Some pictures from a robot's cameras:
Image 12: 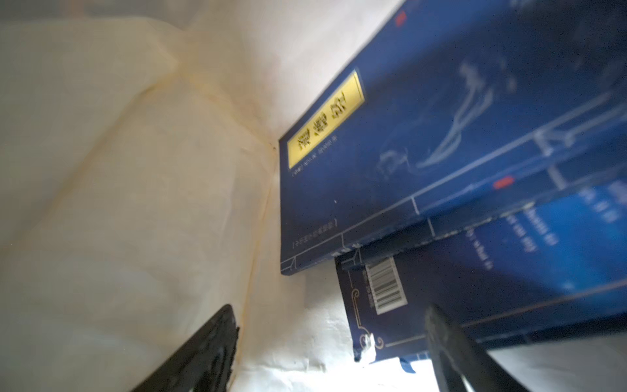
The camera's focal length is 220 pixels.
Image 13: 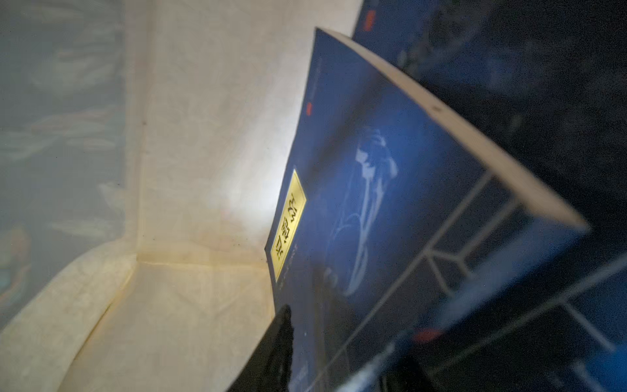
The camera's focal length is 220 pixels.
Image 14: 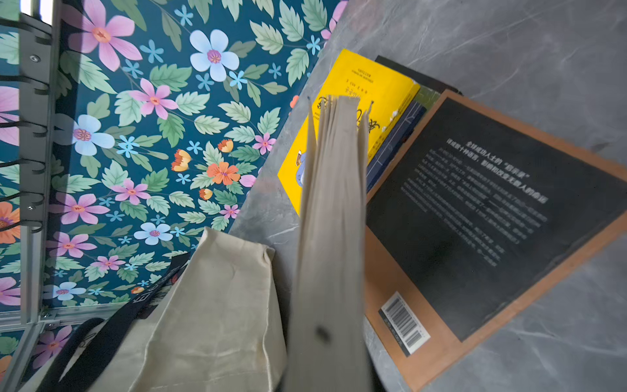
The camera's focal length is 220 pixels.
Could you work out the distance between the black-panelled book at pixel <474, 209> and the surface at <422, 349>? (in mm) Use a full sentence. From the black-panelled book at pixel <474, 209> to the surface at <422, 349> it is 114 mm.
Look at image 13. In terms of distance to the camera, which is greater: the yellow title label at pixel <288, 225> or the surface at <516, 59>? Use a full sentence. Ranking the yellow title label at pixel <288, 225> and the surface at <516, 59> by depth, the farther comes out as the yellow title label at pixel <288, 225>.
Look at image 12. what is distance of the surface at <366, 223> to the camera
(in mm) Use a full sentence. Seen from the camera, the surface at <366, 223> lies at a depth of 128 mm.
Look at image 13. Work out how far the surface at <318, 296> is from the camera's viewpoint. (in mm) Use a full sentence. Judging by eye, the surface at <318, 296> is 108 mm from the camera.
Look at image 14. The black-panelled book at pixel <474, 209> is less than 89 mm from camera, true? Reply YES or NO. NO
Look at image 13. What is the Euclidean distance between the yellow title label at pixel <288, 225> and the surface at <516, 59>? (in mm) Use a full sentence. The distance of the yellow title label at pixel <288, 225> from the surface at <516, 59> is about 135 mm.
